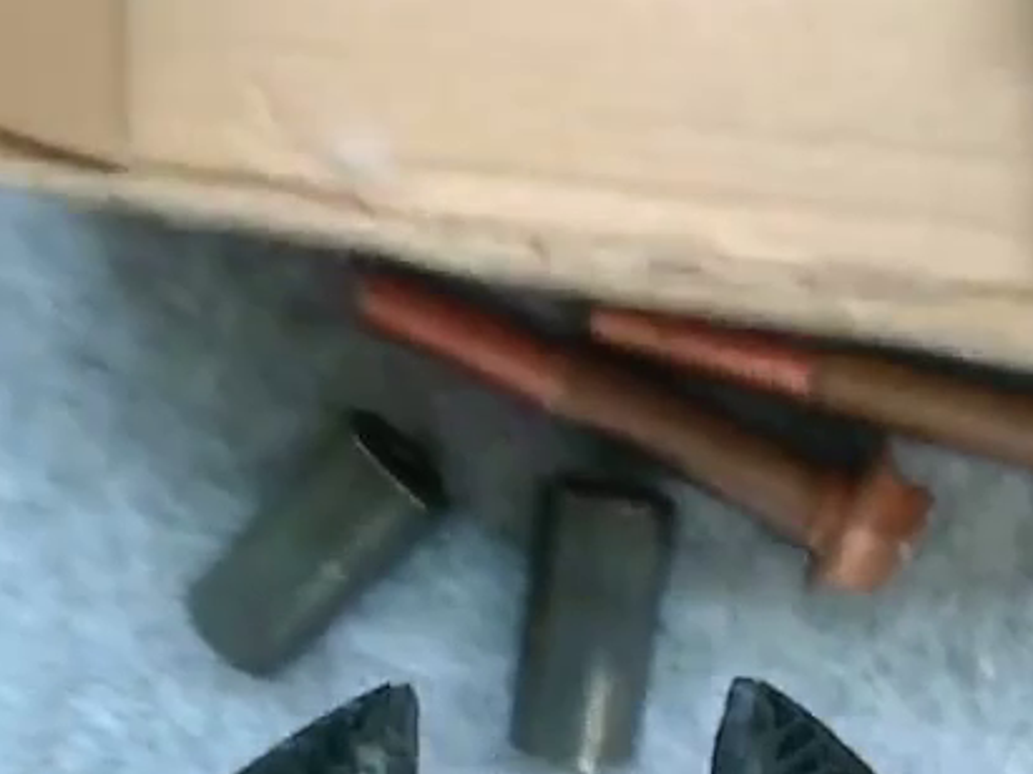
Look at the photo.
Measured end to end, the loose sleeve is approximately 4 cm.
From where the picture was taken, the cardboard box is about 14 cm away.
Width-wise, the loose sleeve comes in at 2 cm.
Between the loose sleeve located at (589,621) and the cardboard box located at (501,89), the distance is 7 cm.
